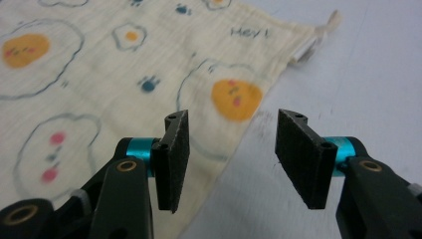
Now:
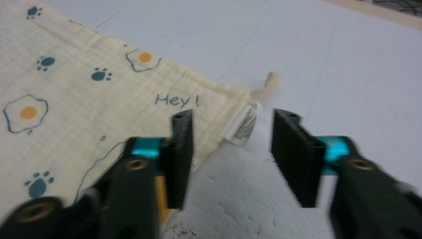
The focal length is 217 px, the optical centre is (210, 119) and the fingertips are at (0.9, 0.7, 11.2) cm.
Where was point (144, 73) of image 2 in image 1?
[218, 11]
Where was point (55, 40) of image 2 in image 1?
out of view
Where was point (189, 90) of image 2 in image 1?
[259, 25]
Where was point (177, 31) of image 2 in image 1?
out of view
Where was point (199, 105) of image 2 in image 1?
[269, 36]
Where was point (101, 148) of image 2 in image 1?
[193, 62]
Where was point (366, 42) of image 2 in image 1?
out of view
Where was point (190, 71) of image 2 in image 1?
[258, 10]
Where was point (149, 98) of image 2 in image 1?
[225, 30]
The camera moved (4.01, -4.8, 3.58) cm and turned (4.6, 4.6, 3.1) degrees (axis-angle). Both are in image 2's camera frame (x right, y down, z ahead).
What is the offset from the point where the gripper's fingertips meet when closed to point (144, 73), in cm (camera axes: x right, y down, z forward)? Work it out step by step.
Match in image 1: (218, 11)
Lens distortion: small
Without the rotation = (218, 11) rotated by (-4.6, -4.6, -3.1) degrees = (195, 32)
Shift in x = 195 − 144 = 51 px
Pixels from centre = 195 − 210 = -15 px
Depth = (focal length × move right − pixels from centre × move ahead) ÷ shift = (217 × 4.01 − (-15) × 3.58) ÷ 51 = (870.17 − (-53.7)) ÷ 51 = 923.87 ÷ 51 = 18.1 cm
Right of the camera = (x − centre x) × depth ÷ focal length = (144 − 210) × 18.1 ÷ 217 = -5.5 cm
Down from the camera = (y − centre y) × depth ÷ focal length = (73 − 119) × 18.1 ÷ 217 = -3.8 cm
Offset = (right, down, depth) − fingertips = (-5.5, -3.8, 18.1) − (0.9, 0.7, 11.2) = (-6.4, -4.5, 6.9) cm
Between the fingers? no
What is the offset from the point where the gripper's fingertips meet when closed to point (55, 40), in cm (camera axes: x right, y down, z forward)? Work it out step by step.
Match in image 1: out of view, so can't triangulate
Estimated depth ≈ 19.3 cm
Right of the camera ≈ -14.0 cm
Down from the camera ≈ -7.1 cm
Offset = (right, down, depth) − fingertips = (-14.0, -7.1, 19.3) − (0.9, 0.7, 11.2) = (-14.9, -7.8, 8.1) cm
Between the fingers? no
